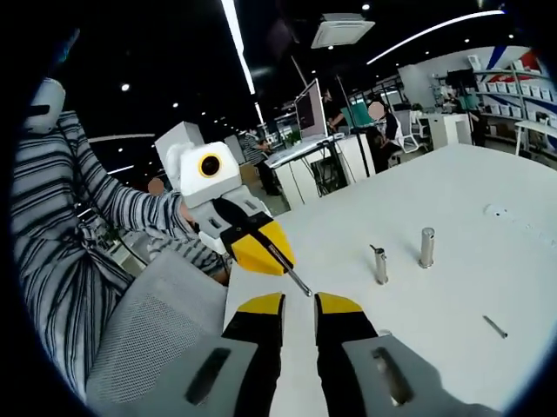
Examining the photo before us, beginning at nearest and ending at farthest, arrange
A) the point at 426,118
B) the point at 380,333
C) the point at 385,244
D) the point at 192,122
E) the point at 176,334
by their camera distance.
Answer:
the point at 380,333
the point at 176,334
the point at 385,244
the point at 426,118
the point at 192,122

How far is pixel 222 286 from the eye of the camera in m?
0.37

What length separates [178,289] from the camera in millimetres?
277

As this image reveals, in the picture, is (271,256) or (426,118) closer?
(271,256)

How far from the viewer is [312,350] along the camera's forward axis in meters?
0.18

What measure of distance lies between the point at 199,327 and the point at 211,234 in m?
0.21

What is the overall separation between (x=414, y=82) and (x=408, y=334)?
239.63 inches

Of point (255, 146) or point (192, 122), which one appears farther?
point (192, 122)

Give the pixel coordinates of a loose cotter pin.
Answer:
[494, 325]

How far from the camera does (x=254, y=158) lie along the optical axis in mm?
3904

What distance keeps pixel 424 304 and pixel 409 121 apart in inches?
107.57

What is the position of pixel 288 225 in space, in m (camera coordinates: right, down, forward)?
(-0.004, 0.035, 0.529)

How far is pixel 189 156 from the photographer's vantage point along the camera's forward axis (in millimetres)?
170

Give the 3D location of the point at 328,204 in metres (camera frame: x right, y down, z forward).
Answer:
(0.119, -0.027, 0.559)

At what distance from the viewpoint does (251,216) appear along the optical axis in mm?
183

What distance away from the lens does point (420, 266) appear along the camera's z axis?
0.23 meters

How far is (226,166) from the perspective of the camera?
0.656ft

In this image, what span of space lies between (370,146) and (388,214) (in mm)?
2212

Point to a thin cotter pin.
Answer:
(294, 278)
